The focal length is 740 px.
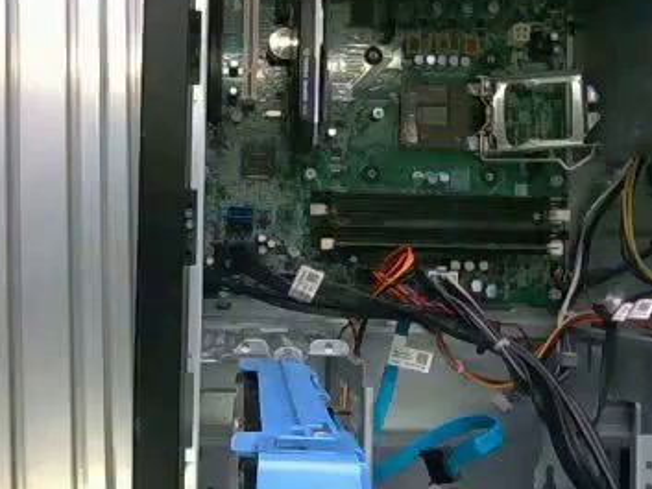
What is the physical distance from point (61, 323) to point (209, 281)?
0.114 m

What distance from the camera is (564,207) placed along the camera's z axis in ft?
1.549

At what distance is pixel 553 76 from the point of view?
0.463 meters

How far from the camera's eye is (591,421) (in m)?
0.400

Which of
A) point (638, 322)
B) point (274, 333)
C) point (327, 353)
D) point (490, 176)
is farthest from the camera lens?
point (490, 176)

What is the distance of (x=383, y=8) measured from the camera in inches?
18.61

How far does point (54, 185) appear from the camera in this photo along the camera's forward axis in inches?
18.12

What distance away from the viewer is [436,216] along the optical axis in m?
0.464

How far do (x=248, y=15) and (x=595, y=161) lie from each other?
24.3 centimetres

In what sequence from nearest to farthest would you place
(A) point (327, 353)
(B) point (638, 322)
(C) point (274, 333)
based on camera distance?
(A) point (327, 353)
(B) point (638, 322)
(C) point (274, 333)

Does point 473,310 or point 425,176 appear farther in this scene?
point 425,176

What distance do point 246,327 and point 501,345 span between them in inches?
6.13

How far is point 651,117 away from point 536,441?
0.219 m

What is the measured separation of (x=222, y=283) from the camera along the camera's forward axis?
0.413 metres

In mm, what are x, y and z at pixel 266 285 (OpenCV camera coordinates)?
(-33, 22, 400)

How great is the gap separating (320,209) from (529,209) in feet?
0.434

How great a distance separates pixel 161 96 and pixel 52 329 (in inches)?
8.94

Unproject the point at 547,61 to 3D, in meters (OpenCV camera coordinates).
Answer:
(0.139, -0.116, 0.482)

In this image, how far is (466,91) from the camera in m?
0.476

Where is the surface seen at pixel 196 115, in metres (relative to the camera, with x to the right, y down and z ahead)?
(-0.055, -0.054, 0.306)

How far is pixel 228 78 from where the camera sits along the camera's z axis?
453 millimetres

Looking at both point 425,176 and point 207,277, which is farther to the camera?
point 425,176
